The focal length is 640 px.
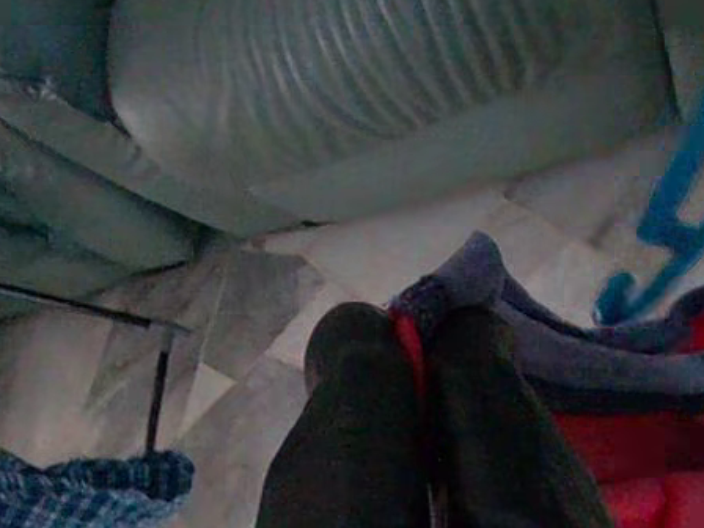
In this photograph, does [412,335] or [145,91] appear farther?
[145,91]

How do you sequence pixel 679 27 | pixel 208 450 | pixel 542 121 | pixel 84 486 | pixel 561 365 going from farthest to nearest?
pixel 208 450, pixel 542 121, pixel 679 27, pixel 84 486, pixel 561 365

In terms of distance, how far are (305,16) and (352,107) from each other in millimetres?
86

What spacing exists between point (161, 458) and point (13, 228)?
0.66 meters

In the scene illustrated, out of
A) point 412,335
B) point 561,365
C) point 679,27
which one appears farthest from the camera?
point 679,27

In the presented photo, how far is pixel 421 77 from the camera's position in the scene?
0.54 metres

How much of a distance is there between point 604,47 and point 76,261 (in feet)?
2.81

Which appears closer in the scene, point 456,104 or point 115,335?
point 456,104

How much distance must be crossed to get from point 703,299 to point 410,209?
0.70 metres

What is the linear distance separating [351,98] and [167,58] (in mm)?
193

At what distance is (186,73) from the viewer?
0.62 m

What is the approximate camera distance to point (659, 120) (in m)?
0.63

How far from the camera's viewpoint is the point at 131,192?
89.3cm

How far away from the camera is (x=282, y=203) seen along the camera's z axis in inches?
31.32

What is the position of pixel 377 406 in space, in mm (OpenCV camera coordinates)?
(3, 15, 66)

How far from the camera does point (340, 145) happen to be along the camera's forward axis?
2.085 feet

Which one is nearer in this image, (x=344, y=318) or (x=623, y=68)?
(x=344, y=318)

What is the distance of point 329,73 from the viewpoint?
561mm

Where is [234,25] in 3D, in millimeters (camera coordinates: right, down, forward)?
(-105, -215, 586)

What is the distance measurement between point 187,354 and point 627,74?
74.4 centimetres

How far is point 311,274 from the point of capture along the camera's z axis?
3.037ft

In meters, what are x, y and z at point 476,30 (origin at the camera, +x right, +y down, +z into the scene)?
(0.098, -0.182, 0.501)

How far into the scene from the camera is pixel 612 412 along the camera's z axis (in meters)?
0.13
